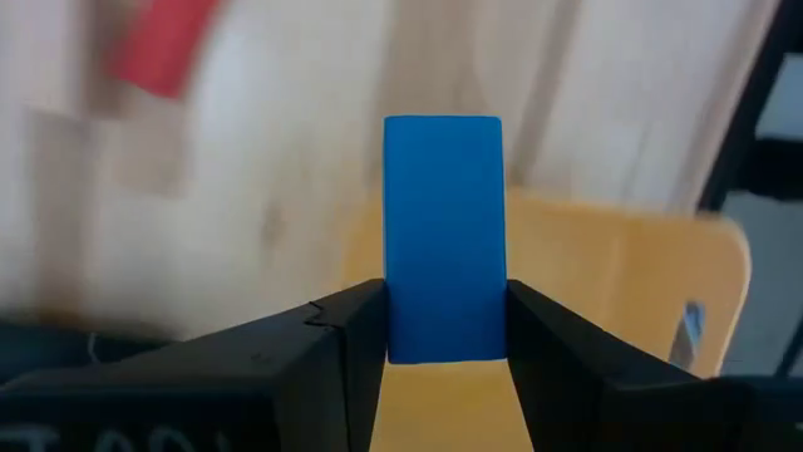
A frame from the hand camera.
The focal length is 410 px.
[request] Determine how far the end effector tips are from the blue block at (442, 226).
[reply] 0.021 m.
